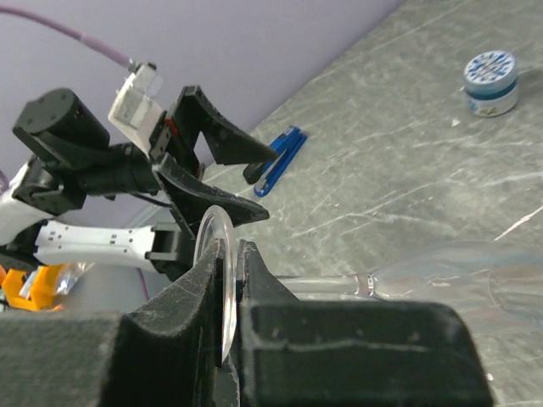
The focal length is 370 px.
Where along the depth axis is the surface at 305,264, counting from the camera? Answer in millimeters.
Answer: approximately 595 millimeters
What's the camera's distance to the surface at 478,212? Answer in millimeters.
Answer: approximately 502 millimeters
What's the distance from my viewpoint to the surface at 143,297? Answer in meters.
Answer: approximately 0.737 meters
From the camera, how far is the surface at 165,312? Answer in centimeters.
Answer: approximately 7.6 centimeters
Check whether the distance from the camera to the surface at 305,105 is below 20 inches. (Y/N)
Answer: N
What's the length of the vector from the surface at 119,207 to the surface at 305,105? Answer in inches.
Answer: approximately 19.8 inches
